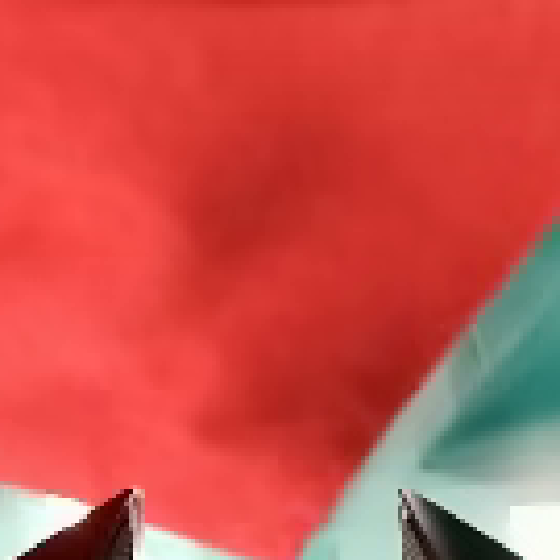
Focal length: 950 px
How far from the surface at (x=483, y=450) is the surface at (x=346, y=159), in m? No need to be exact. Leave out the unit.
0.07
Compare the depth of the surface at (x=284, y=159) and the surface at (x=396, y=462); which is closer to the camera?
surface at (x=284, y=159)
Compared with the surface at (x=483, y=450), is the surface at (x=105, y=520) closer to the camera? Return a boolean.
true
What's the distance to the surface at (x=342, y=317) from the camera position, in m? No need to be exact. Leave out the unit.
0.17
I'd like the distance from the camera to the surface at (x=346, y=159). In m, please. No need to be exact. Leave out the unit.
0.16
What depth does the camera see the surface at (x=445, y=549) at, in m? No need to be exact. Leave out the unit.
0.15
